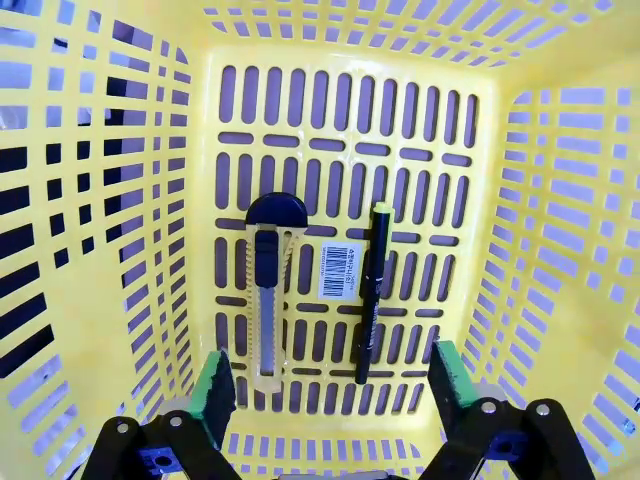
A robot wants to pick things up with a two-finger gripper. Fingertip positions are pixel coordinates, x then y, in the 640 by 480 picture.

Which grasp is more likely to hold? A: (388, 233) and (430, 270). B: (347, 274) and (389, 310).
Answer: B

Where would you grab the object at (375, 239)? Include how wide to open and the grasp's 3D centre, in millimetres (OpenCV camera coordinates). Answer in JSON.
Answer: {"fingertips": [[345, 298], [391, 301]], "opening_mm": 32, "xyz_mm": [34, 38, 237]}

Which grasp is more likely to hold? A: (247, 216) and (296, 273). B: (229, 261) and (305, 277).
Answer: B

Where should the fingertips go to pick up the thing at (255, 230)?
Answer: [[221, 267], [314, 280]]

